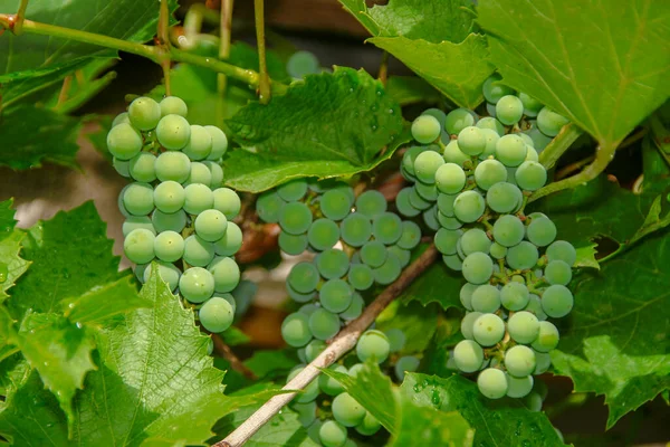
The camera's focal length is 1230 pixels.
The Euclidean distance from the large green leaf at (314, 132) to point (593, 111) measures 125 millimetres.
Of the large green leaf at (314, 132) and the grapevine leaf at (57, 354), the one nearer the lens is the grapevine leaf.
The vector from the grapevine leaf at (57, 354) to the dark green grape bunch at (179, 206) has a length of 93 millimetres.
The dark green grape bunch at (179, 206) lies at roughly 517 millimetres from the camera.
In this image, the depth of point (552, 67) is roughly 517 millimetres.
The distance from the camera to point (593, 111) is 525 millimetres.
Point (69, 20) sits 561 millimetres from the camera.
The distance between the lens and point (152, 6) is 571 millimetres.
